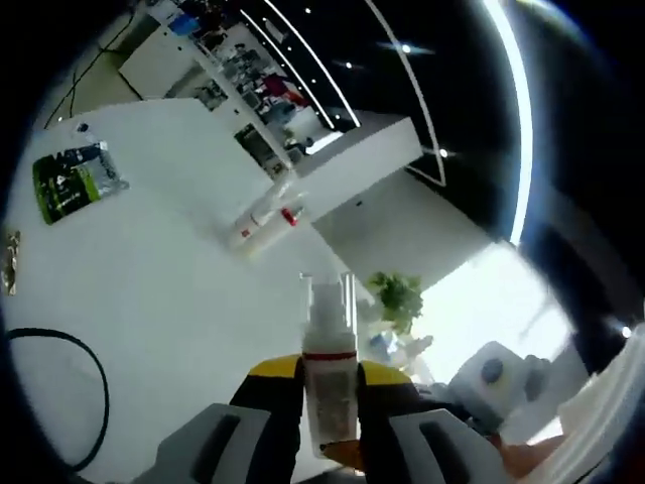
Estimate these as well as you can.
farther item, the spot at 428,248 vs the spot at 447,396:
The spot at 428,248
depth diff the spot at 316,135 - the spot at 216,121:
171.6 inches
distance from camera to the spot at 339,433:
3.6 inches
